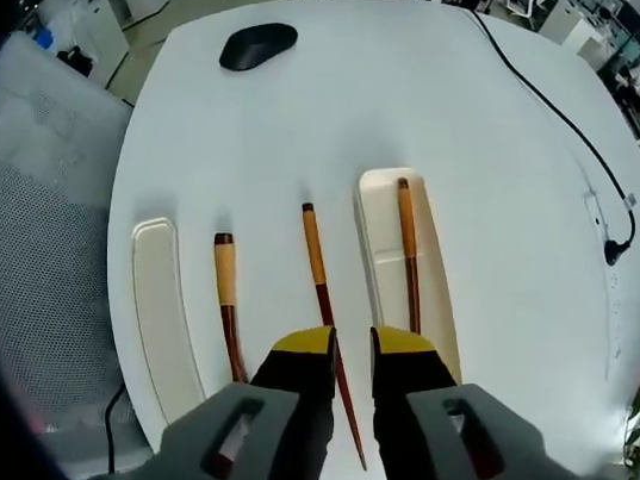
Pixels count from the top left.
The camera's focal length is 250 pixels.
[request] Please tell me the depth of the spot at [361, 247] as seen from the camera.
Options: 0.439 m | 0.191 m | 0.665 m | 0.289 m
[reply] 0.191 m
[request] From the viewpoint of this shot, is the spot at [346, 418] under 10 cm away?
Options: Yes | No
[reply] No
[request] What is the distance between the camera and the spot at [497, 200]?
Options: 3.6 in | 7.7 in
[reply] 7.7 in
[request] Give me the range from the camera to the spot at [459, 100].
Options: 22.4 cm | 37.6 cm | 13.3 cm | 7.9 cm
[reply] 22.4 cm
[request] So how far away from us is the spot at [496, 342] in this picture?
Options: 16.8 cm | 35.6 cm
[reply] 16.8 cm
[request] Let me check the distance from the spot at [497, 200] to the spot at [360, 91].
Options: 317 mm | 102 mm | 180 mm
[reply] 180 mm
